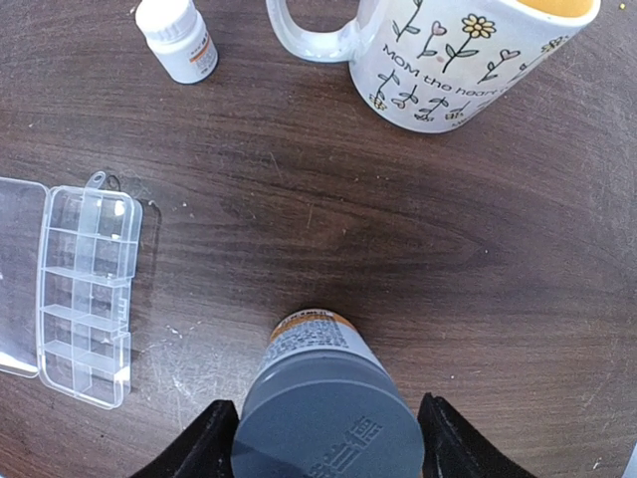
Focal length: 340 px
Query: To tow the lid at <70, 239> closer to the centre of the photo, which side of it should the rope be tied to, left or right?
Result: Right.
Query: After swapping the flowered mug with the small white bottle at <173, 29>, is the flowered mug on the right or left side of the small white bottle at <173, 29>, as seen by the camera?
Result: Left.
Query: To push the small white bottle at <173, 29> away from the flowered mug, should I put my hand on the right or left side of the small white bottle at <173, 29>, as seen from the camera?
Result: Right.
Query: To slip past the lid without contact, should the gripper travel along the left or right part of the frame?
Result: Right.
